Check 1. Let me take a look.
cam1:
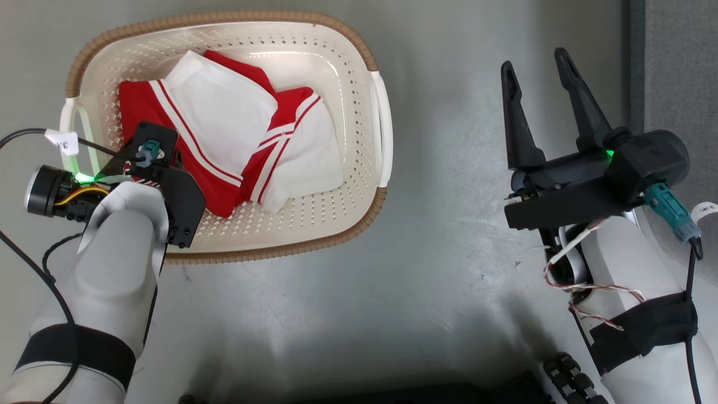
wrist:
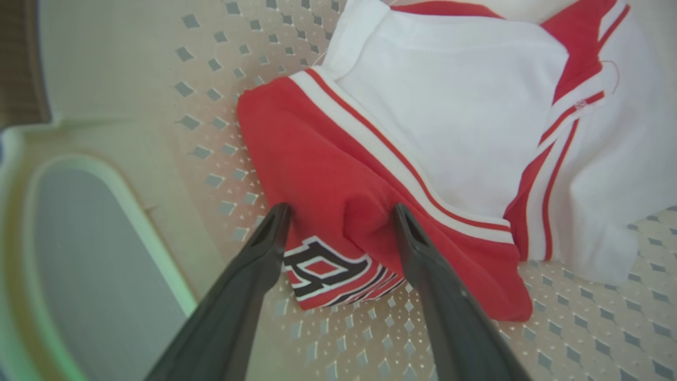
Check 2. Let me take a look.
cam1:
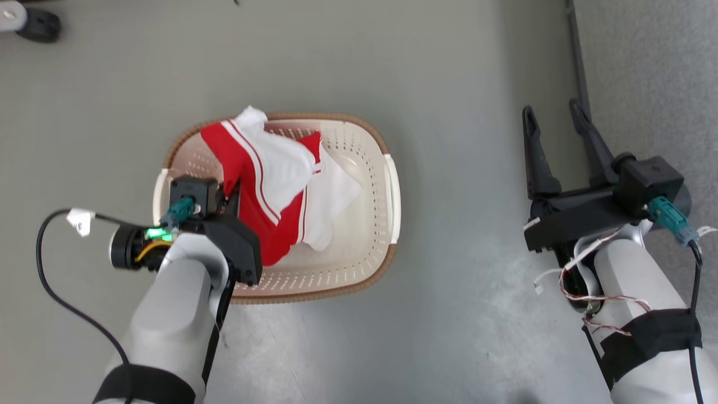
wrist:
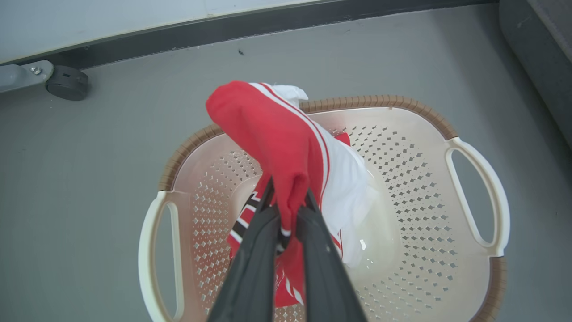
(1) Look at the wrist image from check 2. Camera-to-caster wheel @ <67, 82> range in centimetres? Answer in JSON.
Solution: {"result_cm": 33.9}
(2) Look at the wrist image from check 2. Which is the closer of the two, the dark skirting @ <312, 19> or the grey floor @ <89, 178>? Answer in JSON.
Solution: {"result": "grey floor"}
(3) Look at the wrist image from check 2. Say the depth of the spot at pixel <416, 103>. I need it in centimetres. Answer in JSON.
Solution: {"result_cm": 23.0}
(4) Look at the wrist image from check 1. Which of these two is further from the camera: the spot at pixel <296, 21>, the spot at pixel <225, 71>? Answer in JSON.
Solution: {"result": "spot at pixel <296, 21>"}
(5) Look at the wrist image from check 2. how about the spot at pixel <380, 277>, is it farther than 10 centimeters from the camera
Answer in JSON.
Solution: {"result": true}
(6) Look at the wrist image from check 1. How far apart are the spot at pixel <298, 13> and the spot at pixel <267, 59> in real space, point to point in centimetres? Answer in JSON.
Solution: {"result_cm": 3.4}
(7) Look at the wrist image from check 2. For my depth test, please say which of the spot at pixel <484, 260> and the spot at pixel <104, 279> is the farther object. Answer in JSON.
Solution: {"result": "spot at pixel <104, 279>"}
